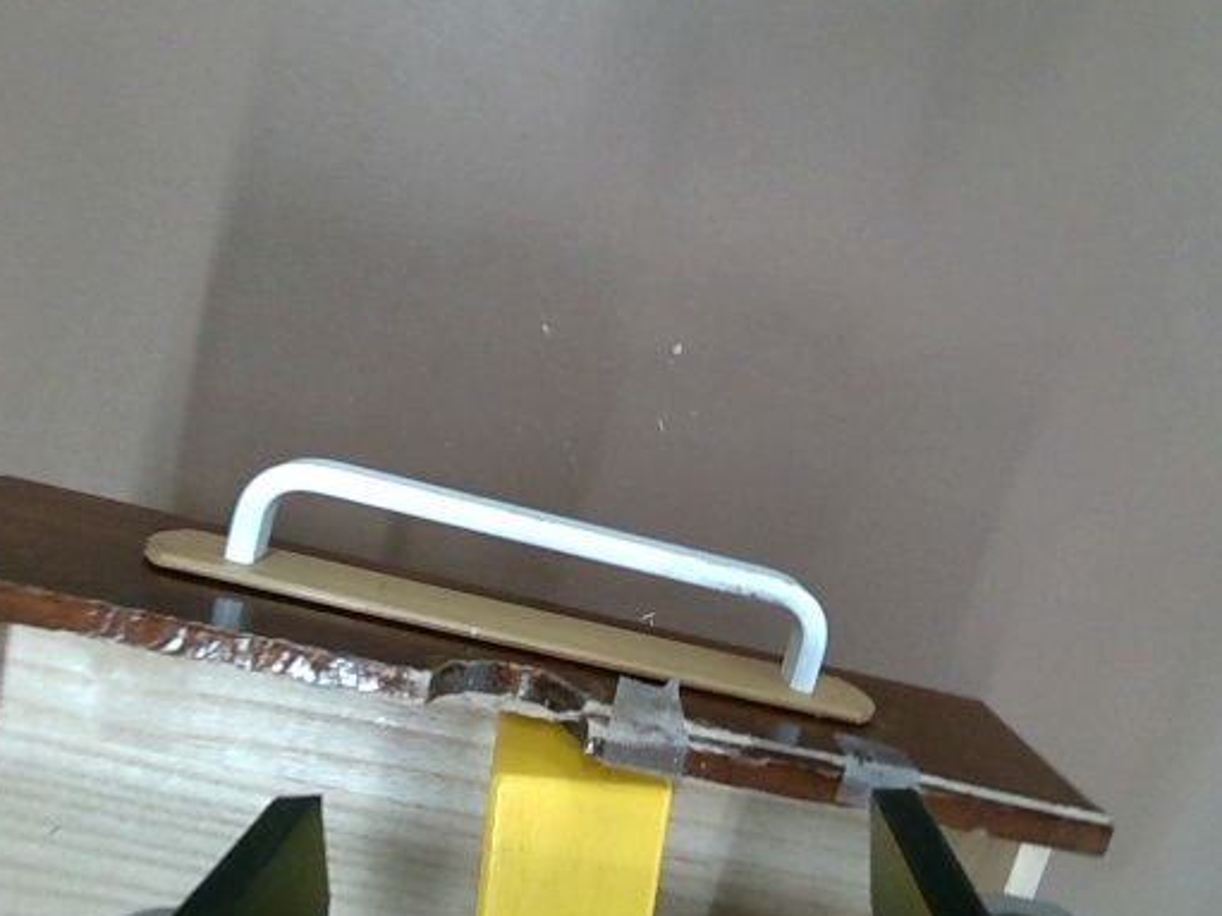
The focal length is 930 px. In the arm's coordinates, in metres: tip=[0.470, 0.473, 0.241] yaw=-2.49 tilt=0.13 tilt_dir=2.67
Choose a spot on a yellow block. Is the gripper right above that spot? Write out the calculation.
Yellow block: pixel (572, 826)
Going straight down, the gripper lands at: (597, 479)
Error right in the picture ~ -0.008 m
Error up in the picture ~ -0.053 m
Picture right, in the arm's axes = (cos(yaw), sin(yaw)) = (cos(-2.49), sin(-2.49)) = (-0.795, -0.606)
Picture up, in the arm's axes = (-sin(yaw), cos(yaw)) = (0.606, -0.795)
Move = error right * picture right + error up * picture up = -0.008 * (-0.795, -0.606) + (-0.053) * (0.606, -0.795) = (-0.026, 0.047) m
Goal = tip + move = (0.470, 0.473) + (-0.026, 0.047) = (0.444, 0.520) m
Distance to move = sqrt((-0.026)**2 + 0.047**2) = 0.054 m
Lined up (within 0.02 m)? 0.054 >= 0.02, so no
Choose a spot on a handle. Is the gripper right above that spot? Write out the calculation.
Handle: pixel (350, 481)
Going straight down, the gripper lands at: (597, 479)
Error right in the picture ~ -0.064 m
Error up in the picture ~ 0.038 m
Picture right, in the arm's axes = (cos(yaw), sin(yaw)) = (cos(-2.49), sin(-2.49)) = (-0.795, -0.606)
Picture up, in the arm's axes = (-sin(yaw), cos(yaw)) = (0.606, -0.795)
Move = error right * picture right + error up * picture up = -0.064 * (-0.795, -0.606) + 0.038 * (0.606, -0.795) = (0.074, 0.009) m
Goal = tip + move = (0.470, 0.473) + (0.074, 0.009) = (0.544, 0.482) m
Distance to move = sqrt(0.074**2 + 0.009**2) = 0.075 m
Lined up (within 0.02 m)? 0.075 >= 0.02, so no
